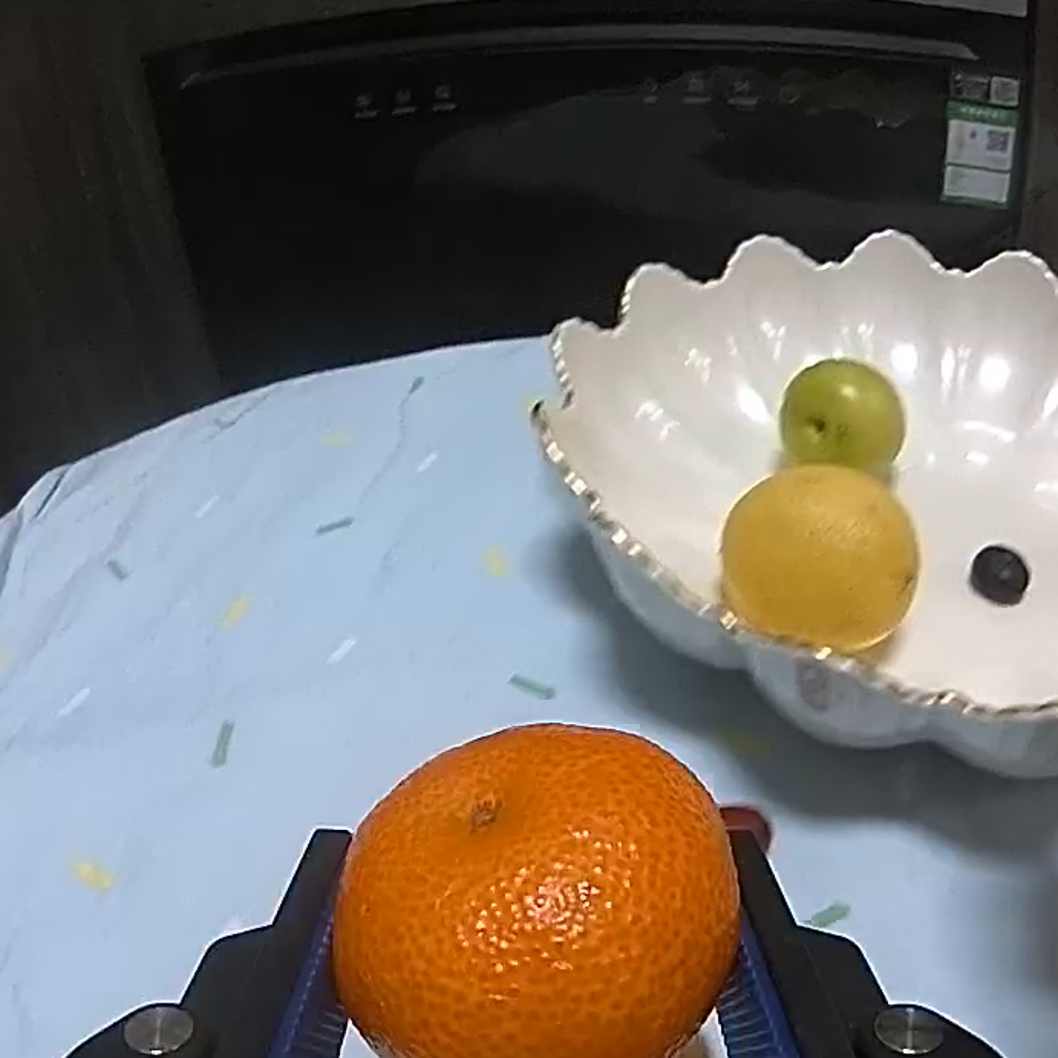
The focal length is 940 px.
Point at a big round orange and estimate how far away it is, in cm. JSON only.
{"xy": [538, 902], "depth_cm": 8.7}
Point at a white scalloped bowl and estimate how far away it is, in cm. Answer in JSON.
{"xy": [1040, 398], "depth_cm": 35.5}
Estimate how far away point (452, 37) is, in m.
0.51
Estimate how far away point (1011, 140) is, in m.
0.46
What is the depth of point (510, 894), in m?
0.09
